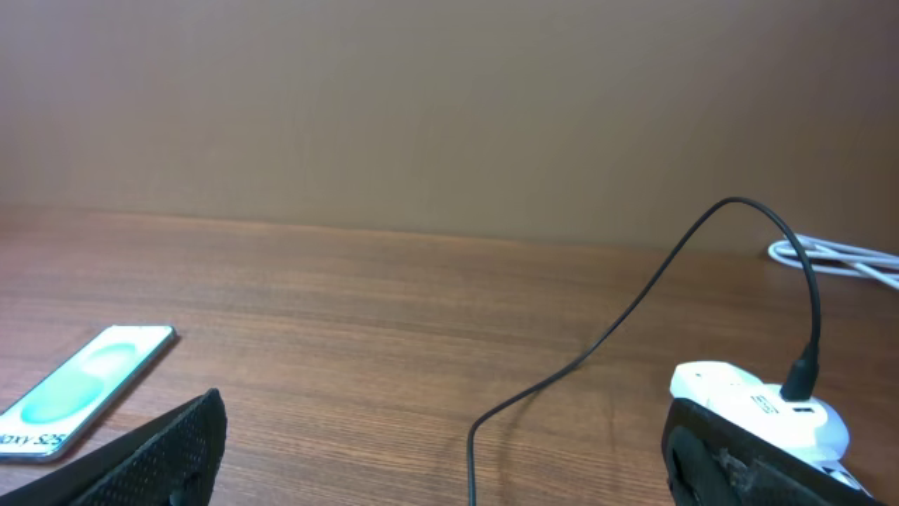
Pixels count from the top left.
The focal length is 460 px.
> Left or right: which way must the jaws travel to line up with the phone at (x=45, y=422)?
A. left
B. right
A. left
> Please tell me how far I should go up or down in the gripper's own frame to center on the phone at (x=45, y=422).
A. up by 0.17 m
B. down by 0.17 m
B. down by 0.17 m
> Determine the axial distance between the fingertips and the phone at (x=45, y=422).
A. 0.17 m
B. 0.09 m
A. 0.17 m
